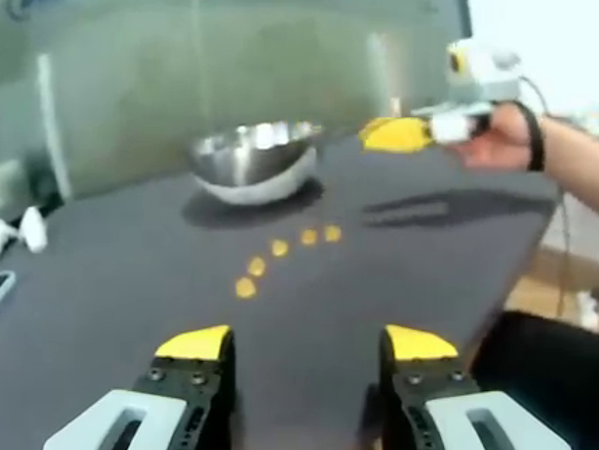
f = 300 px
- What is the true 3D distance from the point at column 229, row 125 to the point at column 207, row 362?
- 0.738 m
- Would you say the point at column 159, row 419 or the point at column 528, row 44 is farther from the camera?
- the point at column 528, row 44
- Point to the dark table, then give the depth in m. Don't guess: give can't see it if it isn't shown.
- column 104, row 284, 0.246 m
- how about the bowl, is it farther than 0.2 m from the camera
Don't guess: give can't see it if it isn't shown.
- yes
